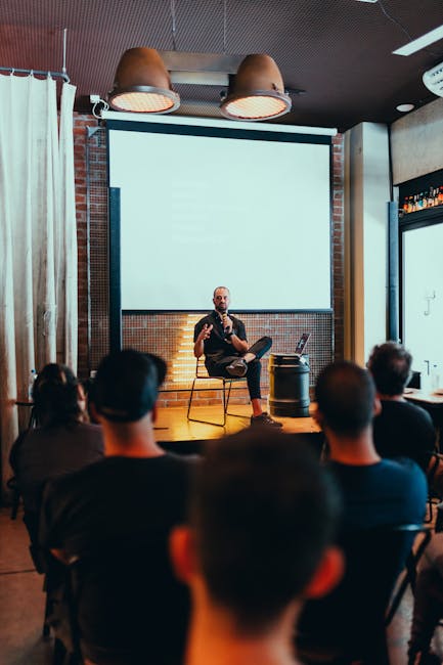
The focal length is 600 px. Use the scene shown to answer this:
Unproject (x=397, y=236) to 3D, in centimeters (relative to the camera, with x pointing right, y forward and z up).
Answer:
(172, 590, 94)

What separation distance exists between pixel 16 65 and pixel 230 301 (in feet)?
9.20

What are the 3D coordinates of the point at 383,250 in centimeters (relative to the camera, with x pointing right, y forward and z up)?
(171, 637, 87)

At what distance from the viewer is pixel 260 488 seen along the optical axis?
2.15 feet

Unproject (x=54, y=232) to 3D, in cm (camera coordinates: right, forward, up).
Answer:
(-120, 436, 72)

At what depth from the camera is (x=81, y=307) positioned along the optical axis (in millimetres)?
5812

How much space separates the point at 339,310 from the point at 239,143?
208 cm

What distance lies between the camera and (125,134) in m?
5.80

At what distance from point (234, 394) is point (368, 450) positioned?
4624mm

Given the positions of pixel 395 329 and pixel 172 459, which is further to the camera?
pixel 395 329

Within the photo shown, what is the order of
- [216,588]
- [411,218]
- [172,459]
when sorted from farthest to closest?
1. [411,218]
2. [172,459]
3. [216,588]

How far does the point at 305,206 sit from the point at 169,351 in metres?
2.08

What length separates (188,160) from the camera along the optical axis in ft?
19.6

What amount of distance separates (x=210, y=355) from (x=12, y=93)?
254 cm

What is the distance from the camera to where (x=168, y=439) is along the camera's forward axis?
4555 mm

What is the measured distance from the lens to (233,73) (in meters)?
4.02

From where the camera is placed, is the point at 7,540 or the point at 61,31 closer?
the point at 7,540

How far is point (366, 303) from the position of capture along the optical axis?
6.33 metres

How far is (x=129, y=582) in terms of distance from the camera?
4.46 feet

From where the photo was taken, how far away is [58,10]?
13.1 feet

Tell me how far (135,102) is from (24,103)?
1203 mm

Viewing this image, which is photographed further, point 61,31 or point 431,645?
point 61,31

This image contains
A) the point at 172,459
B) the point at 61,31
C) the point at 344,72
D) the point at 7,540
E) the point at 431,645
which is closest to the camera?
the point at 172,459
